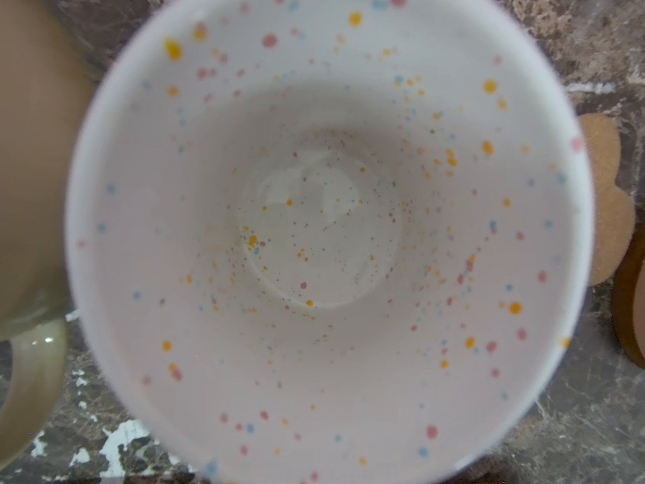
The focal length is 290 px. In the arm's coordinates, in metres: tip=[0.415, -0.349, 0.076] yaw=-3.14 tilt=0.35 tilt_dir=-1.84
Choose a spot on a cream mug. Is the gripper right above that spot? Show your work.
Cream mug: pixel (8, 87)
Going straight down, the gripper lands at: (315, 336)
Offset right in the image ≈ -0.066 m
Offset up in the image ≈ 0.085 m
Image right, in the arm's axes = (cos(yaw), sin(yaw)) = (cos(-3.14), sin(-3.14)) = (-1.000, -0.002)
Image up, in the arm's axes = (-sin(yaw), cos(yaw)) = (0.002, -1.000)
Move = offset right · image right + offset up · image up = -0.066 · (-1.000, -0.002) + 0.085 · (0.002, -1.000) = (0.066, -0.085) m
Target = tip + move = (0.415, -0.349) + (0.066, -0.085) = (0.481, -0.434) m
Distance to move = √(0.066² + (-0.085)²) = 0.108 m
Lined up (within 0.02 m)? 0.108 ≥ 0.02, so no
